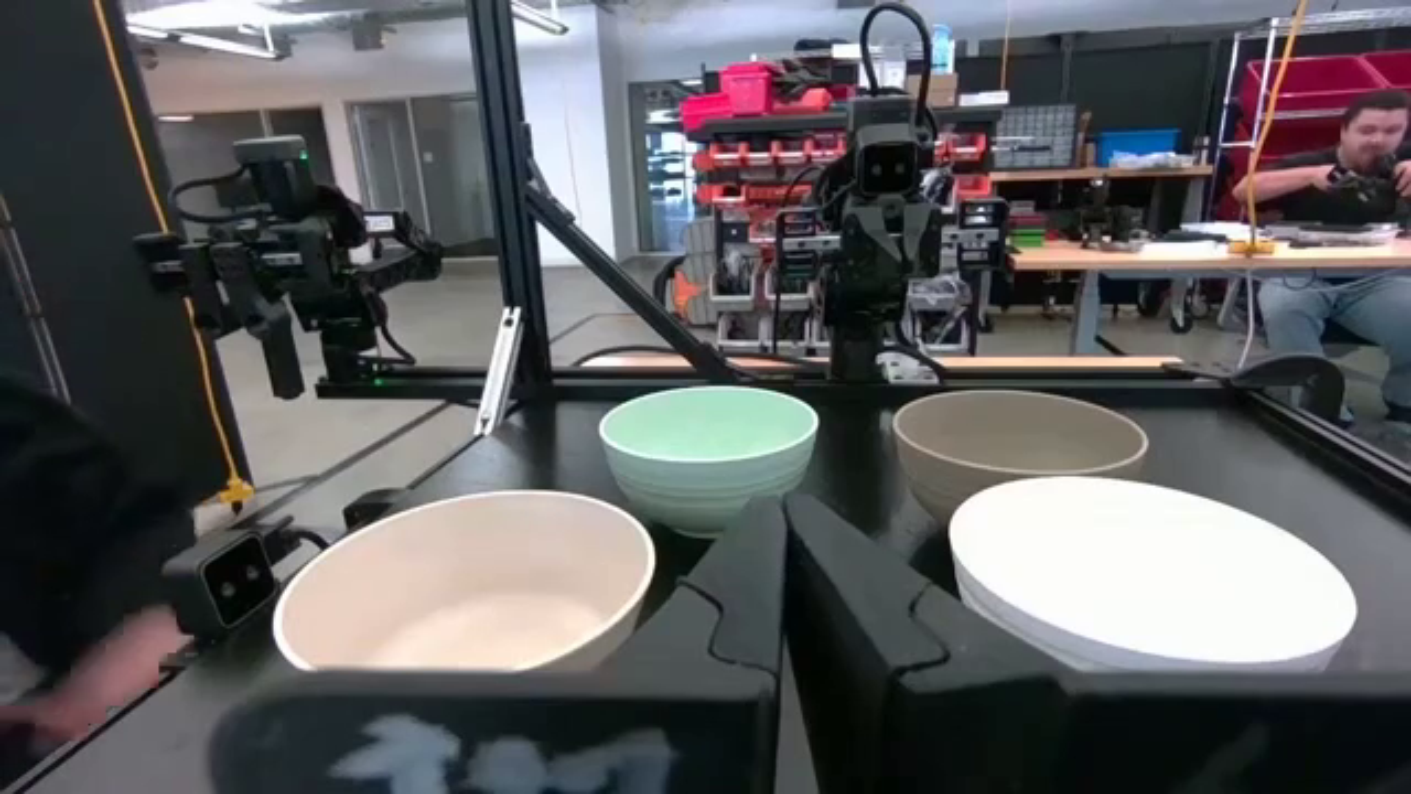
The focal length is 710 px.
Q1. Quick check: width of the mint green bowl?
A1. 12.9 centimetres

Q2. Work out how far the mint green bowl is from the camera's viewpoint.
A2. 43.8 centimetres

